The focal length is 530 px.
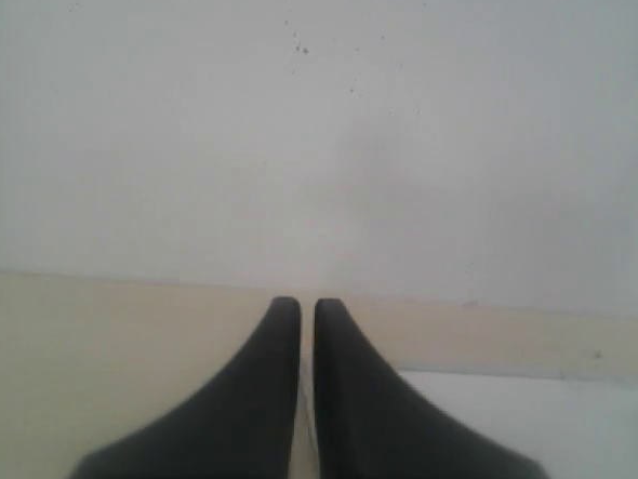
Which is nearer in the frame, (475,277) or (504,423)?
(504,423)

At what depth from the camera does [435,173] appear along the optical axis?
0.65 m

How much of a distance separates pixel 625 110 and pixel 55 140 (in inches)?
26.04

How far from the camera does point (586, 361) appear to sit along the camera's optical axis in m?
0.63

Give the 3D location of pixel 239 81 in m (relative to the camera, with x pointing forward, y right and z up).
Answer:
(0.571, -0.086, 0.172)

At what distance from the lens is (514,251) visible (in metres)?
0.71

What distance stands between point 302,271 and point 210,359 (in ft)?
0.60

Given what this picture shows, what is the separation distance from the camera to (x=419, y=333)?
650 mm

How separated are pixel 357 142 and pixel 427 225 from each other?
0.482 feet

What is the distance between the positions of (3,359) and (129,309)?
13.9cm

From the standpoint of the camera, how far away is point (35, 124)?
56.9 cm

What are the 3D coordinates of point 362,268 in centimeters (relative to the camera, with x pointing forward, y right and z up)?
(69.3, 5.7, -3.8)

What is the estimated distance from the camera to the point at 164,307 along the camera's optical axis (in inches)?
24.90

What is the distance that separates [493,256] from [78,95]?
0.54 meters

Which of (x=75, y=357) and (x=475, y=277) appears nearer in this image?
(x=75, y=357)

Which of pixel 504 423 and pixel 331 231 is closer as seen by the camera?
pixel 504 423

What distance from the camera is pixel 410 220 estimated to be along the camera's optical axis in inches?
26.38

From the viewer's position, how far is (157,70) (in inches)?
21.98

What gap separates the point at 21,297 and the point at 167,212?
7.38 inches

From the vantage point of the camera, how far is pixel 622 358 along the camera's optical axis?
648 mm

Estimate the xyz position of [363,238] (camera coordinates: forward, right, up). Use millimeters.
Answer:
(672, 57, 1)
